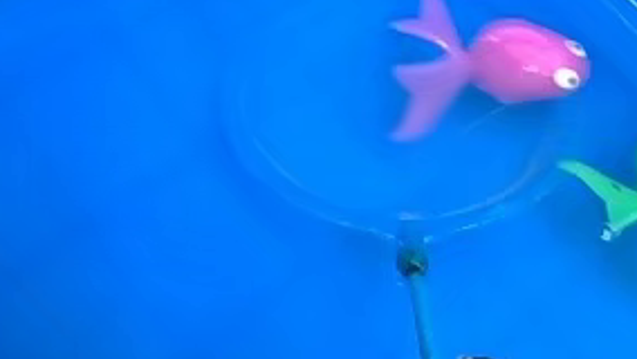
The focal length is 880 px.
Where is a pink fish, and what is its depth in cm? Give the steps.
Pixel: (508, 59)
Edge pixels: (426, 62), (588, 65)
Size in the image = sqrt((588 - 426)^2 + (65 - 62)^2) = 162 px
Real size ≈ 3.2 cm
Distance from the camera = focal length * real size / size in the image = 880 * 3.2 / 162 = 17.4 cm
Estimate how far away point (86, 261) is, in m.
0.154
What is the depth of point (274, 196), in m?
0.164
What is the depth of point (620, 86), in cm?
18.2
